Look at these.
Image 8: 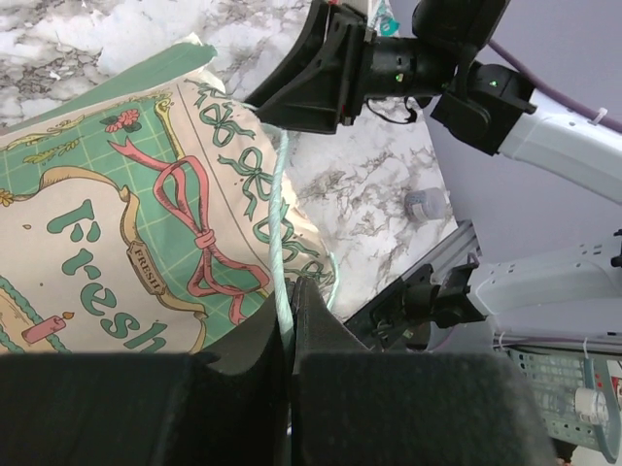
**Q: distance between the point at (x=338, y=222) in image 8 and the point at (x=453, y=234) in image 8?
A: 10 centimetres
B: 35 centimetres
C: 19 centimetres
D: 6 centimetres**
B

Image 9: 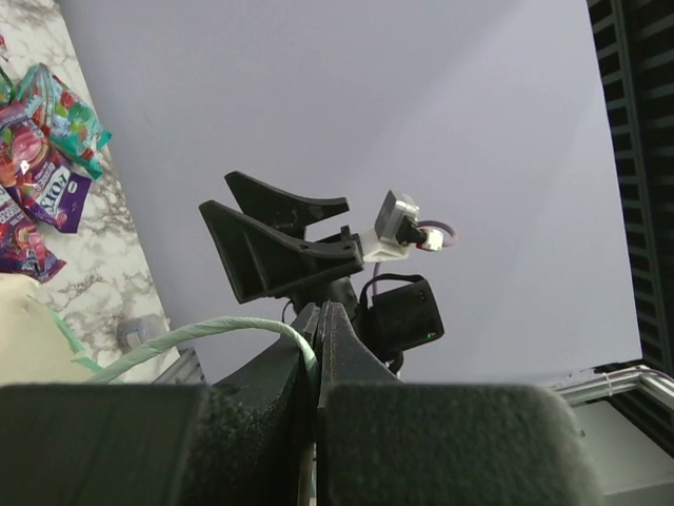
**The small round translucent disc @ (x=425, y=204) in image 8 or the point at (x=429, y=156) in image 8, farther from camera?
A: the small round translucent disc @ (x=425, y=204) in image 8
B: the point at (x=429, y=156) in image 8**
B

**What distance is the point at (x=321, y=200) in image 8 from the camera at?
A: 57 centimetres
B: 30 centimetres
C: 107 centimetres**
A

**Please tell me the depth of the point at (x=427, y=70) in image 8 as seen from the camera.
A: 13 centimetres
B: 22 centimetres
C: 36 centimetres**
C

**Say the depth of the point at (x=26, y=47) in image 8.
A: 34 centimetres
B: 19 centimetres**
A

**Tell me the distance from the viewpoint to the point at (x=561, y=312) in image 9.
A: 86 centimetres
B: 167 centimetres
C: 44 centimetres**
A

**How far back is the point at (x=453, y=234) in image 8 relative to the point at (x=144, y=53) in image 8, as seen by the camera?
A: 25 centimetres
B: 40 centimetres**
B

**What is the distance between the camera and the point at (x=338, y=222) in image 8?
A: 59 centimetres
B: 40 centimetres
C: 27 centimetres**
A

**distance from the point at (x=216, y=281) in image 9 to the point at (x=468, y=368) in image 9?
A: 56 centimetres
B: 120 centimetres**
A

